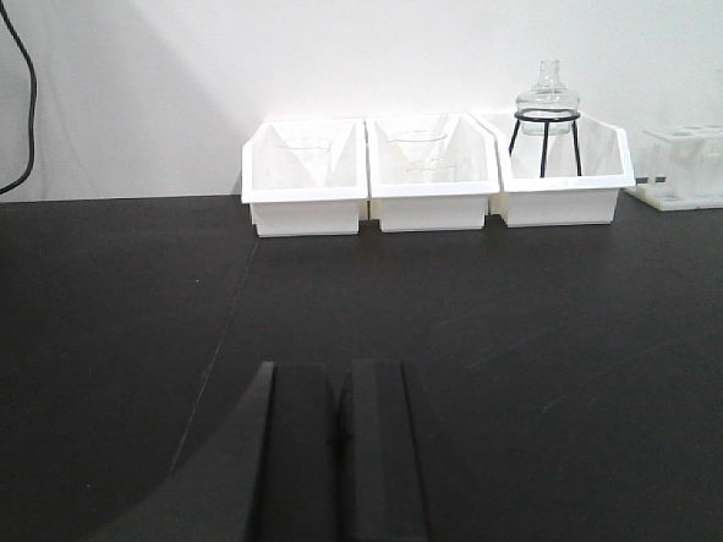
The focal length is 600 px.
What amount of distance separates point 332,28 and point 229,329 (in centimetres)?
50.7

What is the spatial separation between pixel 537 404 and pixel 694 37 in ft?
2.320

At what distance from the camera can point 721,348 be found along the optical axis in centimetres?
48.5

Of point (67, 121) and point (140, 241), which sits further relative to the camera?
point (67, 121)

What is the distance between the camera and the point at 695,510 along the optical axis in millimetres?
335

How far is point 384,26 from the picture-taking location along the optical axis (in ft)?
2.771

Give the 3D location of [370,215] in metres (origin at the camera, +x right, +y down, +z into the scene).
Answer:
(0.011, -0.070, 0.771)

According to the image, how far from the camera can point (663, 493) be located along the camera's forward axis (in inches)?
13.66

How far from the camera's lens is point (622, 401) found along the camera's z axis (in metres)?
0.424

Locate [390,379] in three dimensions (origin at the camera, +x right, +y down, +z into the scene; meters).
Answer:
(0.005, 0.019, 0.107)

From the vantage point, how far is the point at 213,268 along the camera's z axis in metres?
0.663

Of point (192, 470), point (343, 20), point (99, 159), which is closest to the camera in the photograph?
point (192, 470)

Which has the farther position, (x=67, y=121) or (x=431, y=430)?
(x=67, y=121)

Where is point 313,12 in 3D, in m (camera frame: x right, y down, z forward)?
(-0.066, -0.360, 0.834)

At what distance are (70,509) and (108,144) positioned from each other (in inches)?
26.70

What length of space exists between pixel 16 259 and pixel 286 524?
74.7 cm

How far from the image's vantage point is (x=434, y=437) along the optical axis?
0.312 feet

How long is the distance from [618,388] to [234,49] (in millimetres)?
677

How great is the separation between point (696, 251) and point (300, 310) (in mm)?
431

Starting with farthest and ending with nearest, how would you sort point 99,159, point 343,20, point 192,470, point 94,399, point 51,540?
point 99,159 > point 343,20 > point 94,399 > point 51,540 > point 192,470

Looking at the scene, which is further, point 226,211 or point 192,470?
point 226,211

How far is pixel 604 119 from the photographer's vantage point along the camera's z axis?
91.6 cm

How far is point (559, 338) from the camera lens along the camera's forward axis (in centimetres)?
50.2
